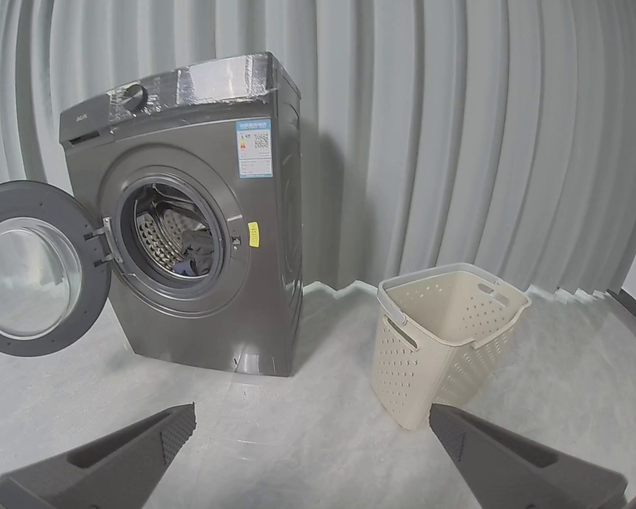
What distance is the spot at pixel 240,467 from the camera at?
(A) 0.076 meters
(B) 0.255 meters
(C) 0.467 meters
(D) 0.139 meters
(C) 0.467 meters
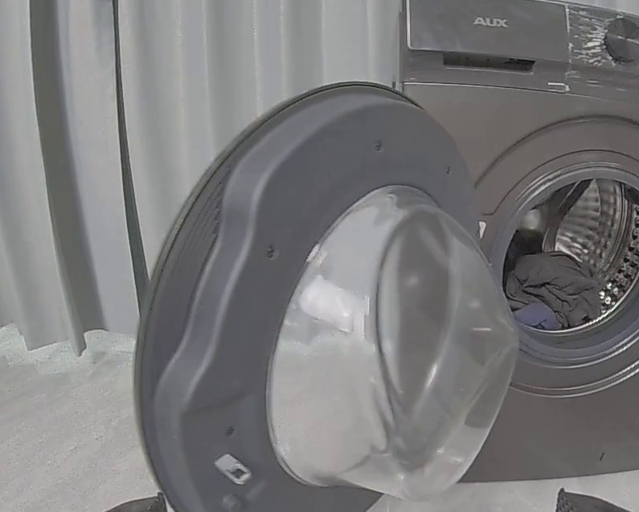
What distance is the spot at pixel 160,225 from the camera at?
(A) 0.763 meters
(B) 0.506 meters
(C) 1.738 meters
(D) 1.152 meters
(D) 1.152 meters
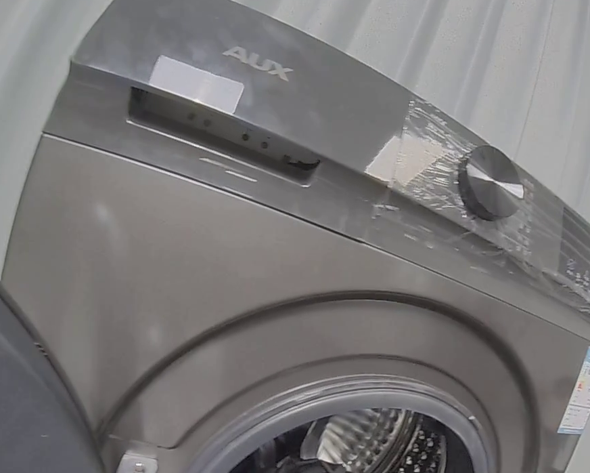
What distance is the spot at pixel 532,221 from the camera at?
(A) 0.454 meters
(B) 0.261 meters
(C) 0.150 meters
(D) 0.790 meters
(B) 0.261 meters
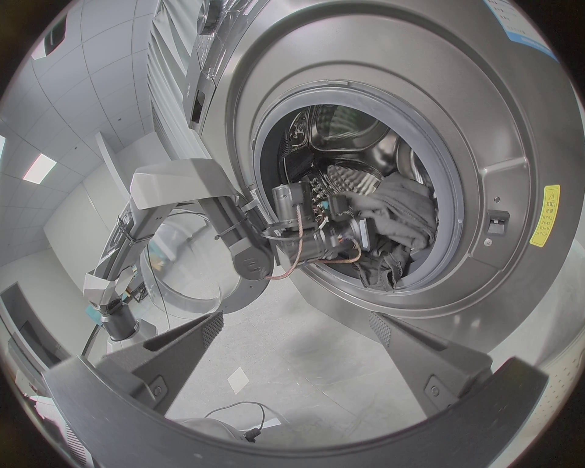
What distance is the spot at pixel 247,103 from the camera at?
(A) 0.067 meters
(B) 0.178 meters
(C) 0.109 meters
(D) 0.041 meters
(B) 0.178 meters
